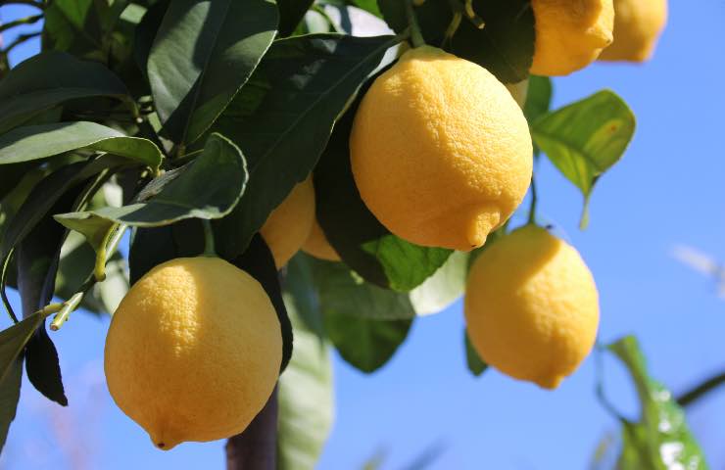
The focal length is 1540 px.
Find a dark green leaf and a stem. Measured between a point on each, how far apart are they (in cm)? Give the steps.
Dark green leaf: at (290, 118), depth ~ 59.9 cm
Stem: at (533, 202), depth ~ 75.9 cm
Offset in the image plane ~ 11.6 cm
Depth offset = 75.9 - 59.9 = 16.0 cm
Total distance = sqrt(offset in the image plane**2 + depth offset**2) = sqrt(11.6**2 + 16.0**2) = 19.8 cm
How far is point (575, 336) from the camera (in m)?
0.680
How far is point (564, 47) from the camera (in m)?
0.640
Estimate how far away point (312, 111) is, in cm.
60.1
